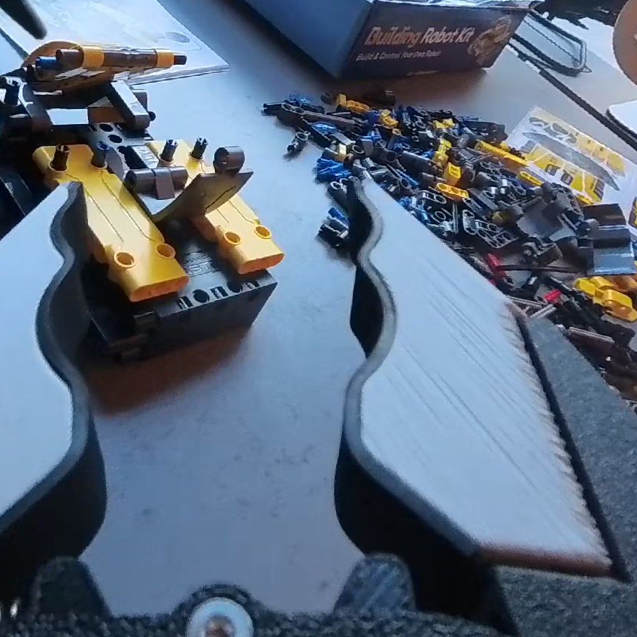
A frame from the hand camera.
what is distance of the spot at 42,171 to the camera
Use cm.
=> 20.3 centimetres
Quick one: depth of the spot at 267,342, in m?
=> 0.241 metres
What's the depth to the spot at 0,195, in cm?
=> 21.1 centimetres
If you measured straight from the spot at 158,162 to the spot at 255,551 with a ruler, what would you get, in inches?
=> 5.7 inches
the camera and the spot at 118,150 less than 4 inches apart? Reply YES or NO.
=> NO
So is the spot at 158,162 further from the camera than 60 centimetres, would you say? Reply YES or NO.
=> NO
